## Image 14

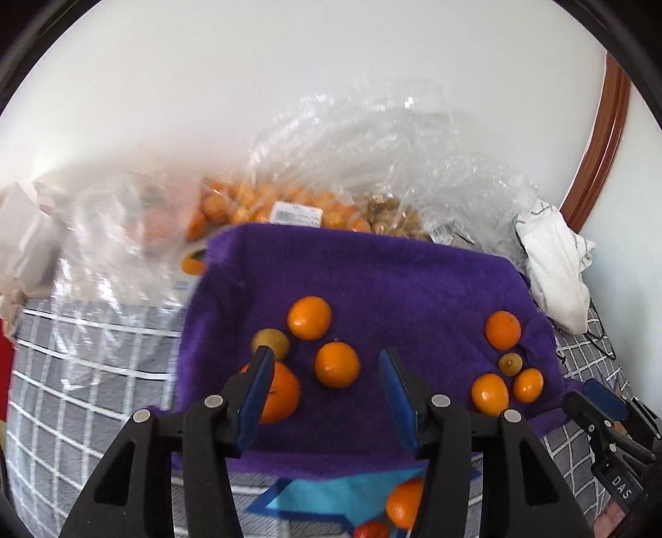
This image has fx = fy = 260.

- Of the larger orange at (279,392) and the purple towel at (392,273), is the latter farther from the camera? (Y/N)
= Y
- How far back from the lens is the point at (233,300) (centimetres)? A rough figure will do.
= 19
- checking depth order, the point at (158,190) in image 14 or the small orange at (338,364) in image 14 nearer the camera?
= small orange at (338,364) in image 14
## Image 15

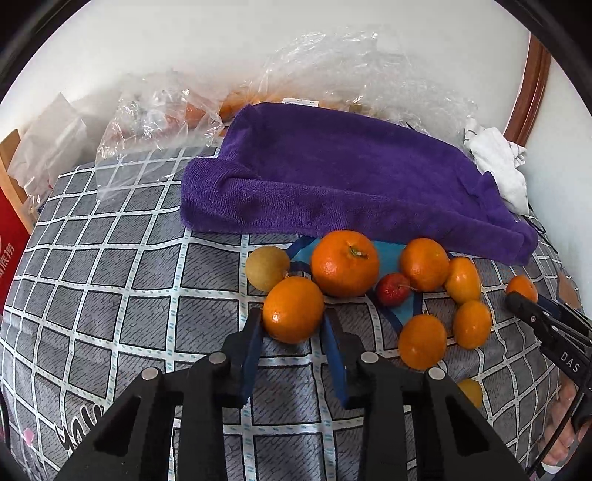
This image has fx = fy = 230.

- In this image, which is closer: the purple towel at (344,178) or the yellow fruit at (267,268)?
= yellow fruit
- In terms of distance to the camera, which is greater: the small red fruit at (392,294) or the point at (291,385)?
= small red fruit at (392,294)
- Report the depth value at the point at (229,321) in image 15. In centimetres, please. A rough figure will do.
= 12
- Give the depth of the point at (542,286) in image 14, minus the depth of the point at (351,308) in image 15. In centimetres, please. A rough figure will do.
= 12
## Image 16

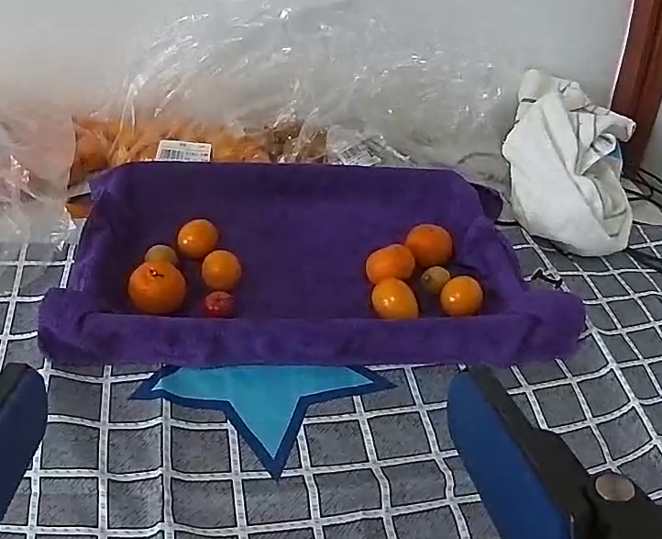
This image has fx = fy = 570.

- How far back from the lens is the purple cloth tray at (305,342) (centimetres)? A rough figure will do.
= 38
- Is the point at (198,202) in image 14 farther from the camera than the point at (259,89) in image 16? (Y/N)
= N
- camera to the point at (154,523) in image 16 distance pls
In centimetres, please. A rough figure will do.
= 29
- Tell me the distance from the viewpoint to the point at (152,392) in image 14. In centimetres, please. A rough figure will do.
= 15
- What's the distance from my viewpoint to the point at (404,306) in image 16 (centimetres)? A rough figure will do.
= 42
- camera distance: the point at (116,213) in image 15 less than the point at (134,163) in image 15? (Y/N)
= Y
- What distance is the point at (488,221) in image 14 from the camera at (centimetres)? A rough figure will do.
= 34
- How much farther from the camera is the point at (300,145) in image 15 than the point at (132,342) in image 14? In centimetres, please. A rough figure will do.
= 8
